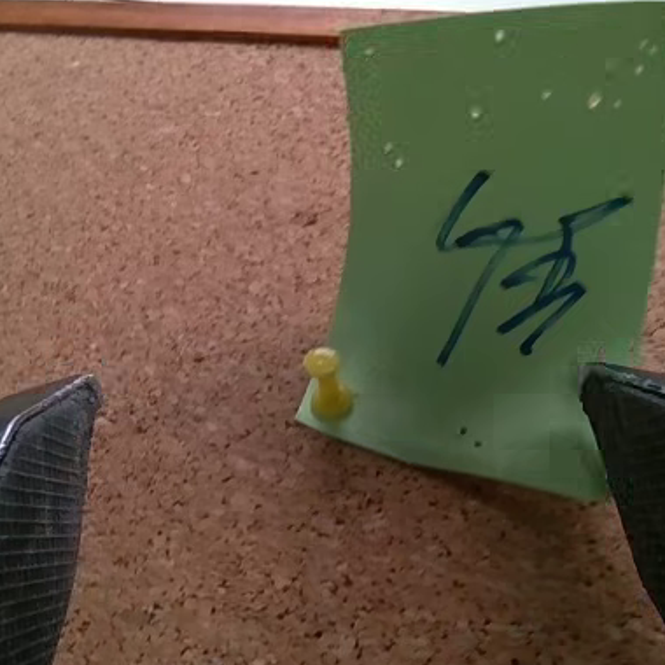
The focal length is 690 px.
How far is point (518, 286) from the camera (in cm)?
10.9
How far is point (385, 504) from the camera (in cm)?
11.0
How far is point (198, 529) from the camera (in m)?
0.112
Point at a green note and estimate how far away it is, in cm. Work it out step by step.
Location: (511, 133)
Edges: (445, 468), (522, 10)
Size in the image = sqrt((522 - 445)^2 + (468 - 10)^2) = 464 px
Physical size ≈ 6.9 cm
Depth = focal length * physical size / size in the image = 690 * 6.9 / 464 = 10.3 cm
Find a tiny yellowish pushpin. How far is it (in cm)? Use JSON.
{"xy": [322, 361], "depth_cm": 11.5}
